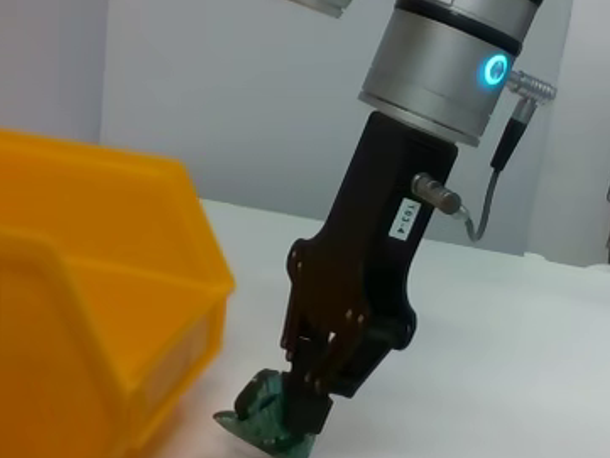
<question>Work out which of point (301, 203) and point (2, 212) is closer to the camera.</question>
<answer>point (2, 212)</answer>
<question>What's the distance between point (325, 19) and point (2, 212) (cm)?</question>
<answer>39.9</answer>
<question>Estimate the camera's range to point (528, 311). [cm]</question>
<answer>71.3</answer>
<question>What's the depth of point (544, 230) in this frame (cm)?</question>
<answer>254.7</answer>
<question>From this vantage point, how far off is point (88, 256) (cm)?</question>
<answer>54.4</answer>
<question>For this image, determine the depth of point (325, 19). [cm]</question>
<answer>86.5</answer>
<question>I'd like the distance from the camera to point (156, 46). [cm]</question>
<answer>89.0</answer>
